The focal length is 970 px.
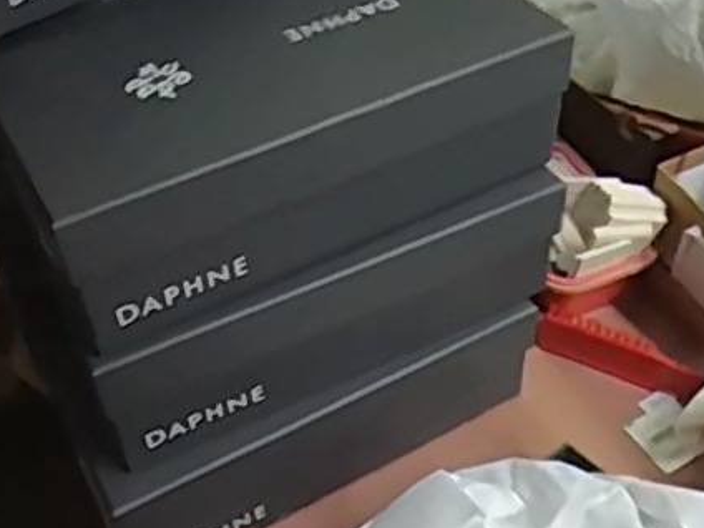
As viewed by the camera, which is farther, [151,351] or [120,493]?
[120,493]

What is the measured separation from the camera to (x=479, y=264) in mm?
598

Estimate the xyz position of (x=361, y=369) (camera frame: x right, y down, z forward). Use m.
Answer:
(0.005, 0.066, 0.615)

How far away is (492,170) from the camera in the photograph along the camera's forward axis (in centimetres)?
57.3

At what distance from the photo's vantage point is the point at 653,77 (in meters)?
0.768

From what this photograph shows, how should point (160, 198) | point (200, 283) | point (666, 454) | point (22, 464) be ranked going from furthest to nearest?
point (22, 464) → point (666, 454) → point (200, 283) → point (160, 198)

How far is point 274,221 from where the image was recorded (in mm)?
506

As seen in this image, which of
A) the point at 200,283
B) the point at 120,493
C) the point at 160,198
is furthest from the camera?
the point at 120,493

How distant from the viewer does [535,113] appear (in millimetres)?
558

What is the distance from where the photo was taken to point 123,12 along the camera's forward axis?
0.582 meters

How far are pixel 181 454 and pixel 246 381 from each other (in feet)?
0.202

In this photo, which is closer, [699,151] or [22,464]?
[699,151]

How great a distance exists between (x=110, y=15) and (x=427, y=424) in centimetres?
34.2

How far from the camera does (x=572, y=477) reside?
23.26 inches

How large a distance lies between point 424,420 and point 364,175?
0.723 feet

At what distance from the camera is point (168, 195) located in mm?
455

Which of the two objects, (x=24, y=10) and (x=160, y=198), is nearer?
(x=160, y=198)

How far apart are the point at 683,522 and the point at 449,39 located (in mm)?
314

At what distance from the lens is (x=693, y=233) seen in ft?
2.244

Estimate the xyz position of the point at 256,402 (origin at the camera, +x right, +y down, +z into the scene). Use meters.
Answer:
(-0.058, 0.083, 0.581)

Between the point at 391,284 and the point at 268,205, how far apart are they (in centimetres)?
10.9

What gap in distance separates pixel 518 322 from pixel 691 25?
0.878 feet

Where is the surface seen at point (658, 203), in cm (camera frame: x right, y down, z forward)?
(22.7, -4.5, 72.2)
